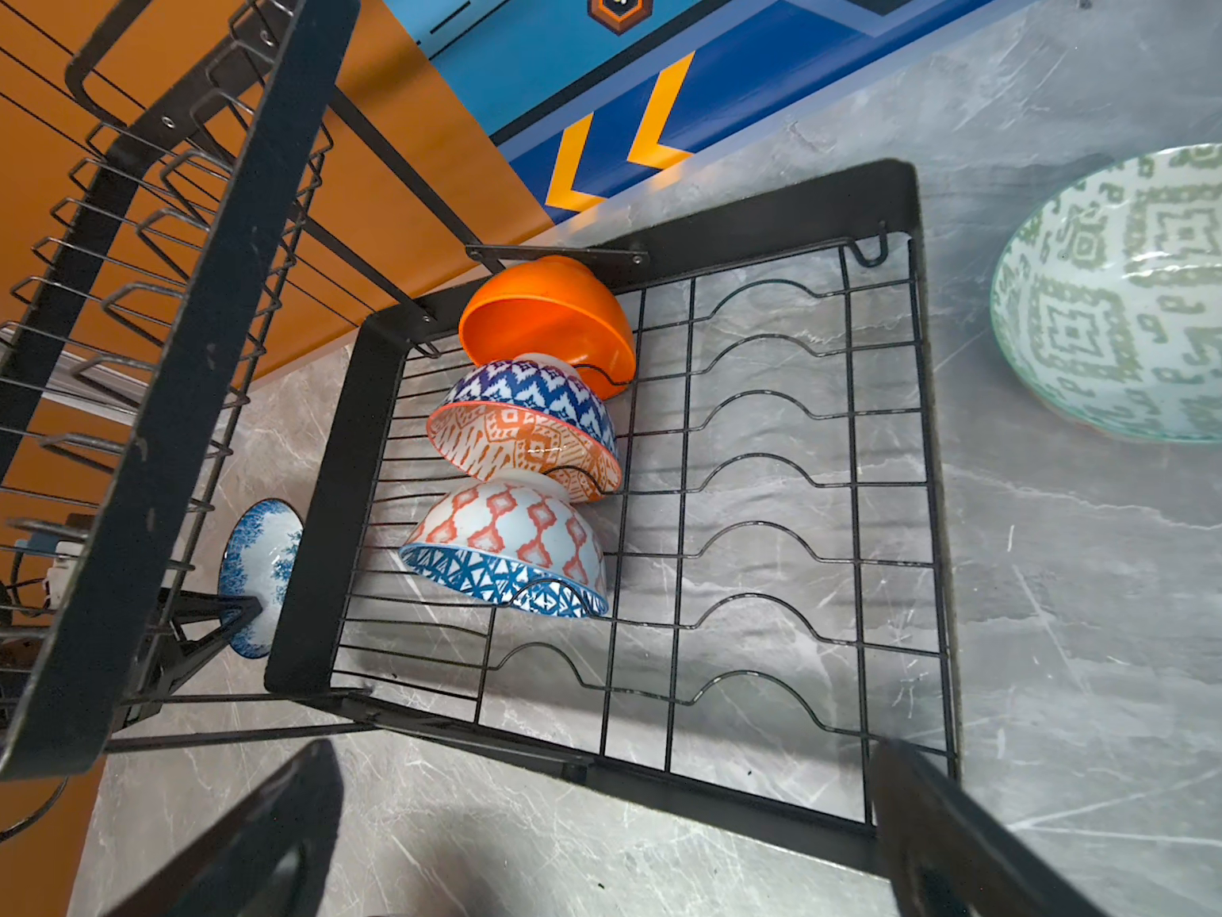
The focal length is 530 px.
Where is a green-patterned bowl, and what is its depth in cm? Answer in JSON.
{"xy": [1189, 282], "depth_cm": 23.3}
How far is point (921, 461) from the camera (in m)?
0.28
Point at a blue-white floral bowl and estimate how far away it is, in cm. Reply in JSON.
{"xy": [265, 537], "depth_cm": 46.4}
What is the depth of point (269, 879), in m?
0.08
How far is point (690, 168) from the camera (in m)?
0.44
